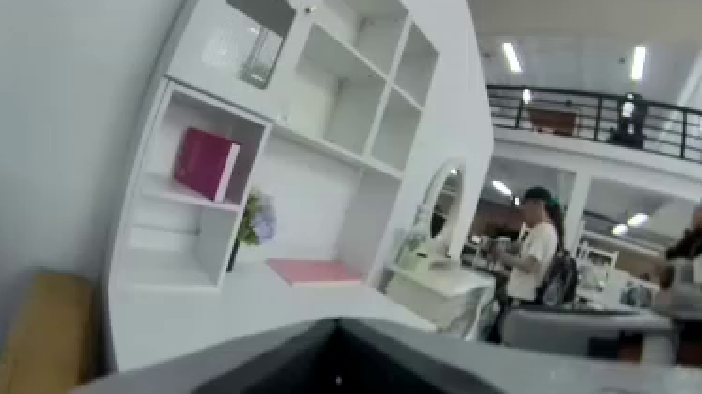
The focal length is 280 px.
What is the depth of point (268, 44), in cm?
67.8
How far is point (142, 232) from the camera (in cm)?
79.5
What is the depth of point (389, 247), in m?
1.750
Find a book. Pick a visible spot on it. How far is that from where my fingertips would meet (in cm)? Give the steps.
Where the fingertips would meet: pixel (340, 311), depth ~ 11.0 cm
Book: pixel (208, 164), depth ~ 72.6 cm
Ahead = object depth - fingertip depth = 72.6 - 11.0 = 61.6 cm
Right of the fingertips ~ -30.7 cm
Down from the fingertips ~ -9.6 cm
Total distance = sqrt(ahead**2 + right**2 + down**2) = sqrt(61.6**2 + (-30.7)**2 + (-9.6)**2) = 69.5 cm
